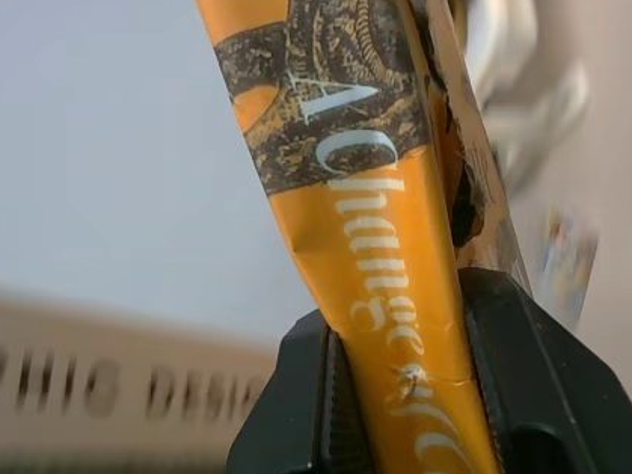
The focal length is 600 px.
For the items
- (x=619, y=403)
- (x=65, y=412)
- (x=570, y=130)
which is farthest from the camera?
(x=570, y=130)

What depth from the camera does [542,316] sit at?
2.97 inches

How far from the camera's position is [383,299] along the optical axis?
0.261ft

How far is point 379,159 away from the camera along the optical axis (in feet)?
0.257

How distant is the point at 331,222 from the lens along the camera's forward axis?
0.081 metres

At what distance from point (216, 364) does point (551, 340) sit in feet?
0.492

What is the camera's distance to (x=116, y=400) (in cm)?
17.7

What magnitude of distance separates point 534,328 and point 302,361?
1.21 inches

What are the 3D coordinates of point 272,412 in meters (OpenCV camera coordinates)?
(-0.005, 0.022, 0.073)

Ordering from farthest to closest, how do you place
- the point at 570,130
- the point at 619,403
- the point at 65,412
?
the point at 570,130
the point at 65,412
the point at 619,403

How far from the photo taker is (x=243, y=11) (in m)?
0.081

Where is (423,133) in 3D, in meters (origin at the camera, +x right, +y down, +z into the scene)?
(0.014, -0.013, 0.078)

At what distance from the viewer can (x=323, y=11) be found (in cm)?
7.9

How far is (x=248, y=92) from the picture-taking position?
8.3 cm

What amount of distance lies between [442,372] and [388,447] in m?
0.014

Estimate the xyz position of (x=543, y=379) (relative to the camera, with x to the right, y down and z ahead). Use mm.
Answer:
(26, 16, 65)

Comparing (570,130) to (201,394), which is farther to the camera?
(570,130)

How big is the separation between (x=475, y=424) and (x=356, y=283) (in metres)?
0.025

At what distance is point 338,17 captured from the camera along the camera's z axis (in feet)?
0.258

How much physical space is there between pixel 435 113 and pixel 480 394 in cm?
4.1

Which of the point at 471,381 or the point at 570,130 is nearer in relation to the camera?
the point at 471,381
